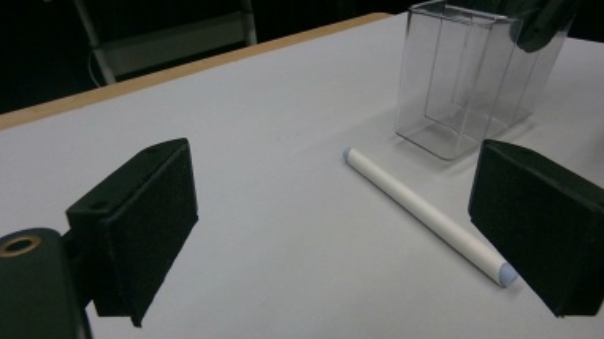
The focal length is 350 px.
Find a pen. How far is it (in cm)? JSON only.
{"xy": [427, 214], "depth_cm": 22.2}
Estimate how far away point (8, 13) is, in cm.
138.8
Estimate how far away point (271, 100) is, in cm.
38.4
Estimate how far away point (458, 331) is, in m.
0.171
